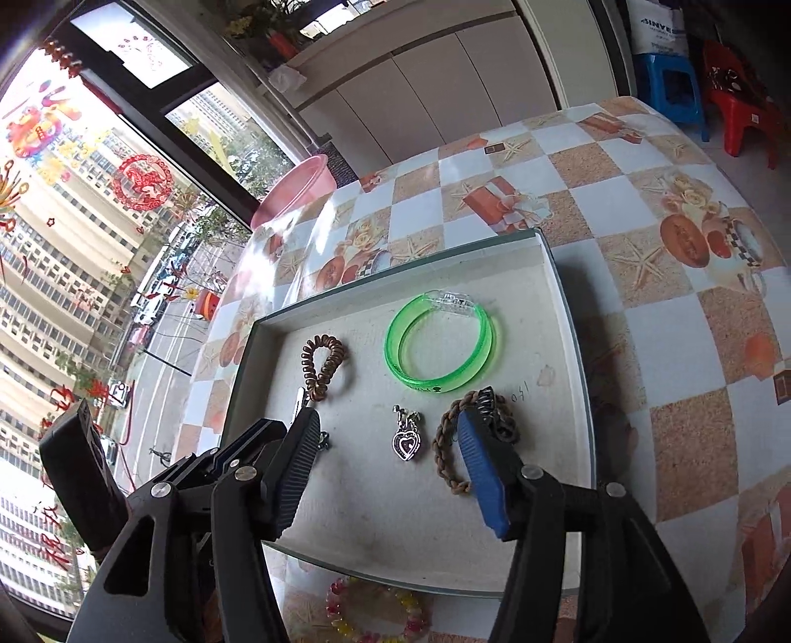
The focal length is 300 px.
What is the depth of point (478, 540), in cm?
13.7
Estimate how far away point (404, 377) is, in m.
0.198
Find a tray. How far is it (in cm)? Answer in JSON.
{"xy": [377, 516], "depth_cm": 17.4}
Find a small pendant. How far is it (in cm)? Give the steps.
Pixel: (408, 436)
Endpoints: (405, 461), (407, 410)
Size in the image = sqrt((407 - 405)^2 + (461 - 410)^2) = 51 px
True size: about 3.3 cm
Depth = focal length * true size / size in the image = 300 * 3.3 / 51 = 19.4 cm
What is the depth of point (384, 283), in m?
0.241
